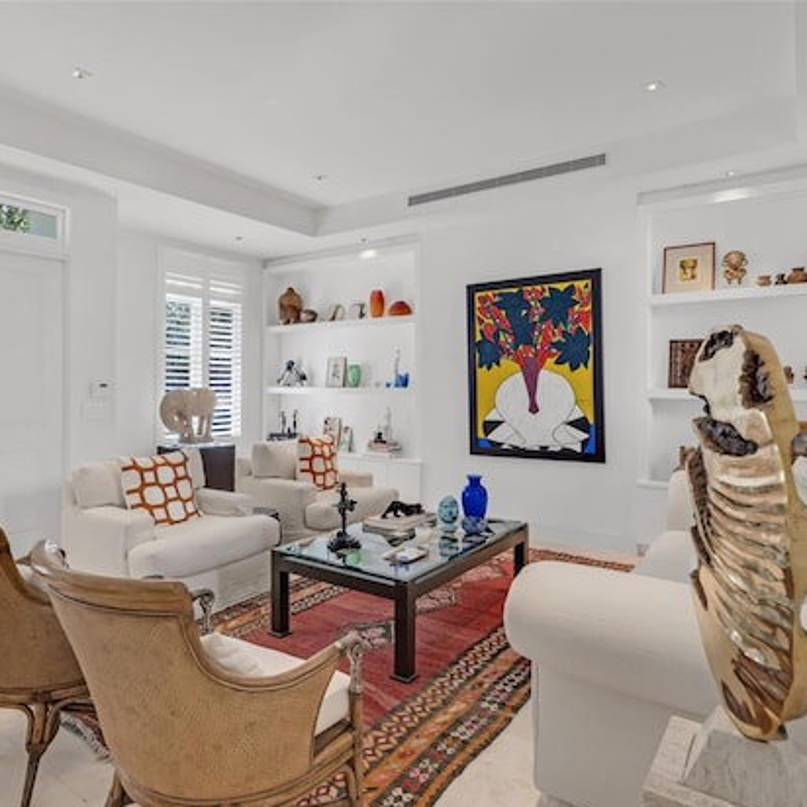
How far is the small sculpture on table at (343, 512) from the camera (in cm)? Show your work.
Opposite edges: (340, 483), (345, 550)
Real size ≈ 37.1 cm
Size in the image = √((345 − 340)² + (550 − 483)²) = 67 px
Focal length ≈ 630 px
Depth = focal length × real size / size in the image = 630 × 37.1 / 67 = 348.9 cm
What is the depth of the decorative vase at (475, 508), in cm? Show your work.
Opposite edges: (474, 473), (474, 534)
Real size ≈ 36.7 cm
Size in the image = 534 − 473 = 61 px
Depth = focal length × real size / size in the image = 630 × 36.7 / 61 = 379.0 cm
